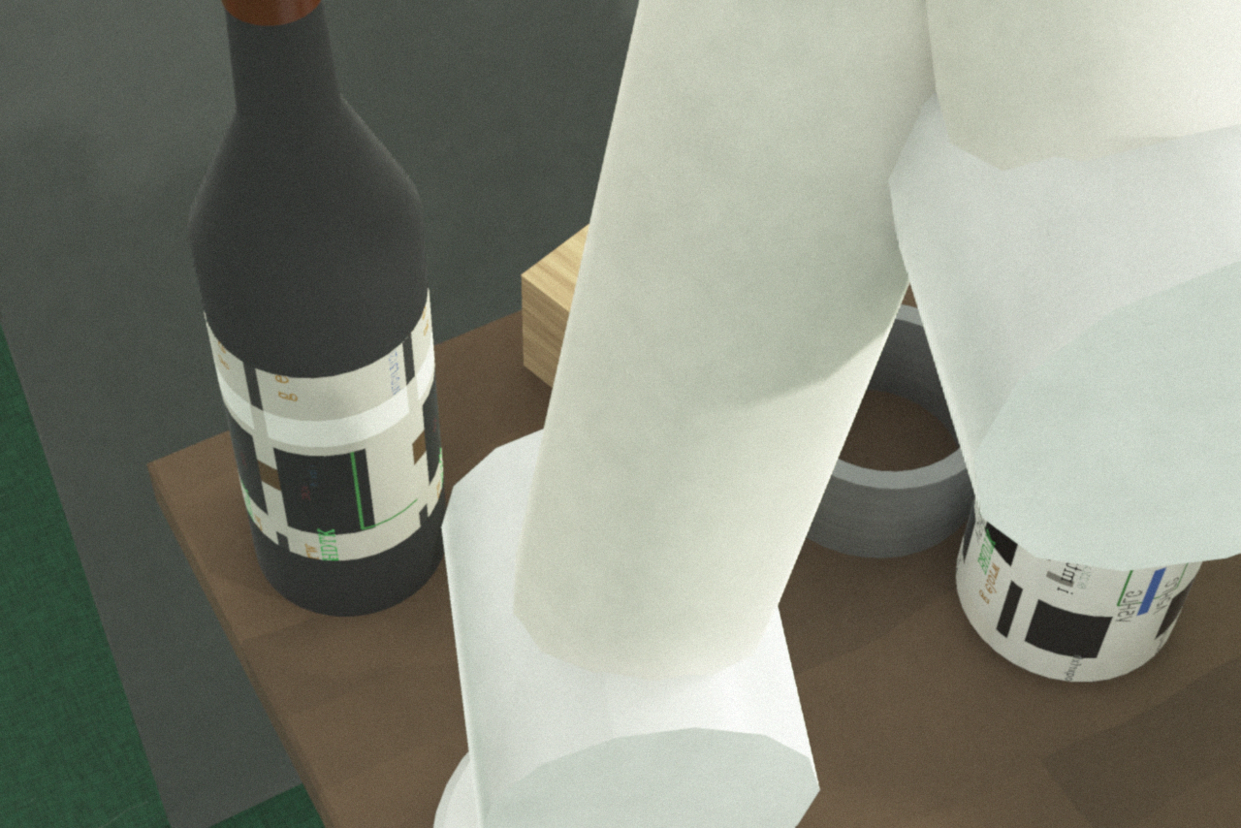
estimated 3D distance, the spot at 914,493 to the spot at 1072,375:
17.4 in.
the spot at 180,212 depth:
44.5 in.
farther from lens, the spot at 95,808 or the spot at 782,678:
The spot at 95,808.
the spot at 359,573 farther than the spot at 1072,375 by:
16.9 in.
